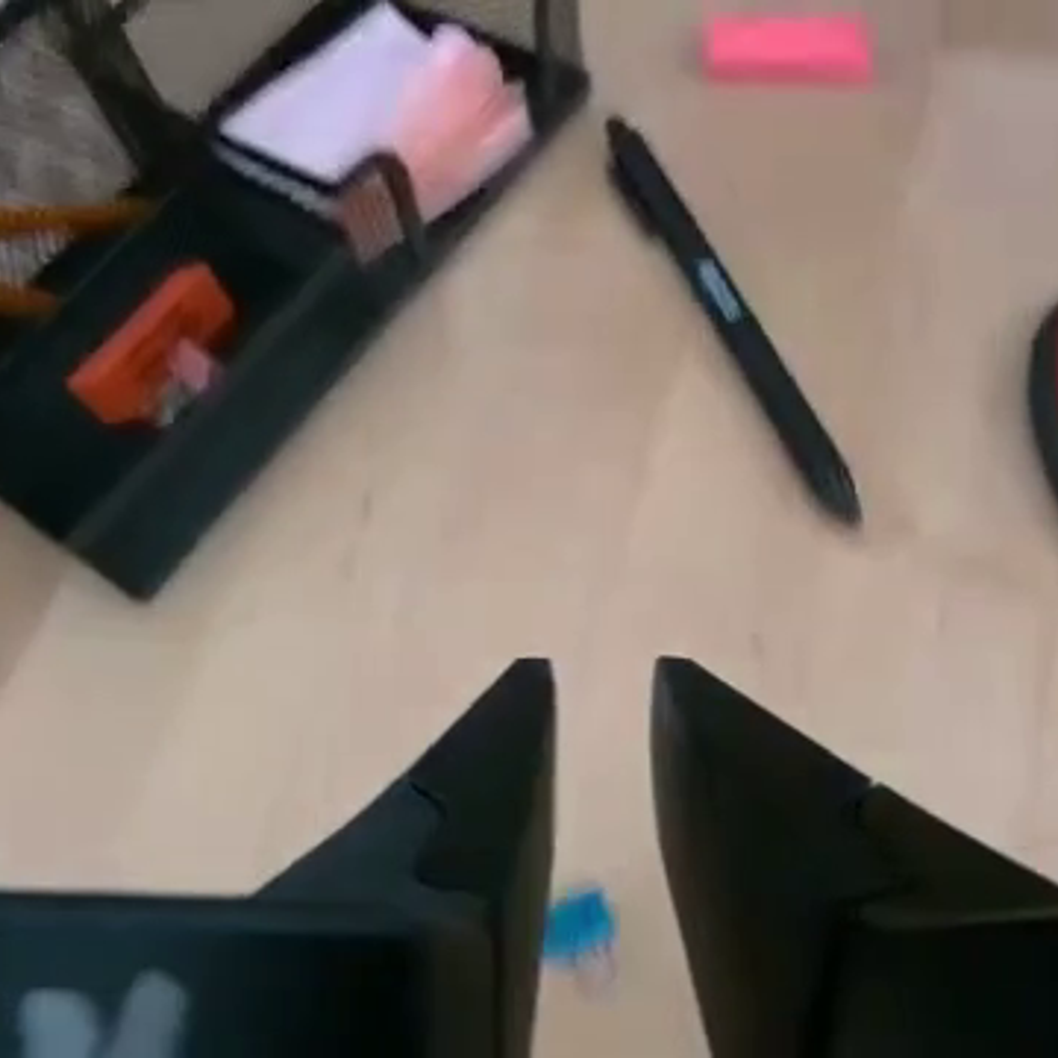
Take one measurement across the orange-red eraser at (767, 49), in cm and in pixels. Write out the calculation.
Real span ≈ 5.0 cm
Edge pixels: (703, 49), (871, 49)
Apparent span = 871 - 703 = 168 px
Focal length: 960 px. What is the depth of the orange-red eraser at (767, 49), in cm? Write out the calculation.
Distance = focal length × real span / apparent span = 960 × 5.0 / 168 = 28.6 cm
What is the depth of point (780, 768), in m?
0.075
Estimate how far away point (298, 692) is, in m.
0.223
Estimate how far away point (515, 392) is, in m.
0.254
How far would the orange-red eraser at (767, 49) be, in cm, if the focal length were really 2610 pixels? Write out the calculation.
Distance = focal length × real span / apparent span = 2610 × 5.0 / 168 = 77.7 cm
